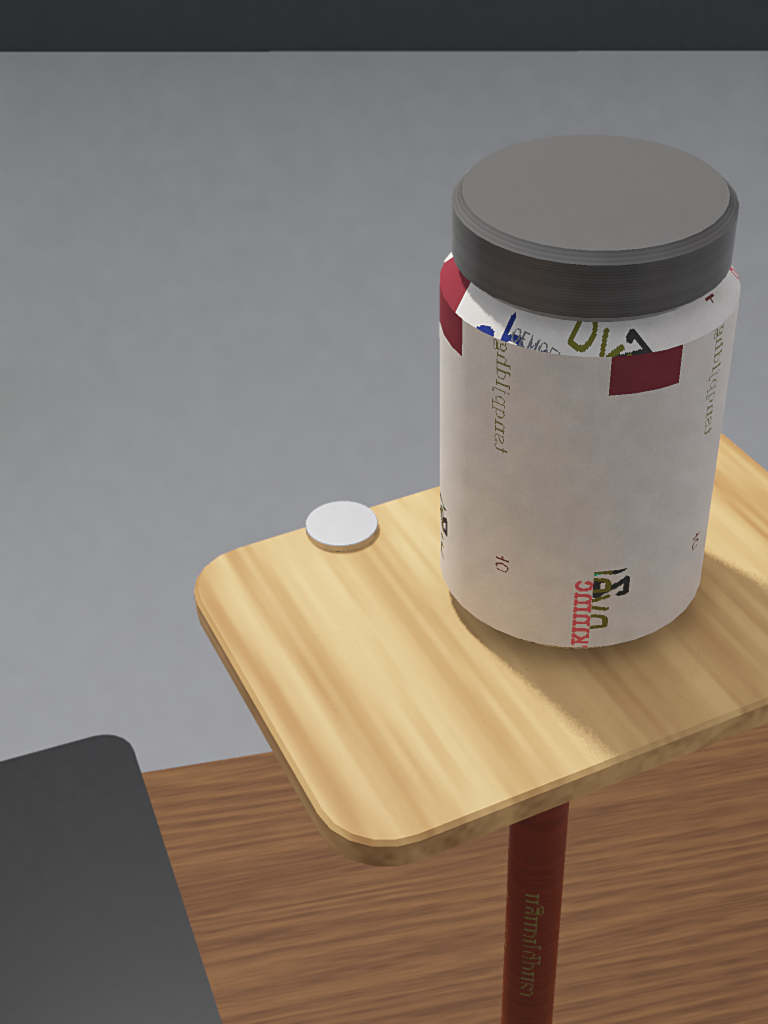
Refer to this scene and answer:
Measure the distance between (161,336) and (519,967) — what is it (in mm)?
2163

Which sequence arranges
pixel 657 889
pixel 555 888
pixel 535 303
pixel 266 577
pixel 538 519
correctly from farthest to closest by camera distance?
1. pixel 657 889
2. pixel 555 888
3. pixel 266 577
4. pixel 538 519
5. pixel 535 303

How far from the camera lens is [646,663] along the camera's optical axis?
1.074 ft

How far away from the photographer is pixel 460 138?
3122 millimetres

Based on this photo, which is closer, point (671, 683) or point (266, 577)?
point (671, 683)

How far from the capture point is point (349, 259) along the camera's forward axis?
2.705 m

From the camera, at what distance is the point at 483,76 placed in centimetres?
339.6

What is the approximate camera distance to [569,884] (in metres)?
0.569

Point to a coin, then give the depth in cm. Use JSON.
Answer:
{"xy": [341, 526], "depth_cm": 36.6}

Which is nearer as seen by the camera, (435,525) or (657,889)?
(435,525)

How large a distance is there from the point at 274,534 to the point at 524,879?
167.8 centimetres

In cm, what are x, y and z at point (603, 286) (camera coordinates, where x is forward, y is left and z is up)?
(27.1, -4.0, 4.2)

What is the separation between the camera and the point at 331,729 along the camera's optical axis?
31.4cm

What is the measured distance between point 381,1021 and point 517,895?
145 millimetres

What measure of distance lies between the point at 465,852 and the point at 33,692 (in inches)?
52.42

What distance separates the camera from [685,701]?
31.8cm

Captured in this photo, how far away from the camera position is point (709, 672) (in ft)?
1.065

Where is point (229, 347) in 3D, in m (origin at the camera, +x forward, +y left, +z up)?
(2.468, 0.259, 0.276)
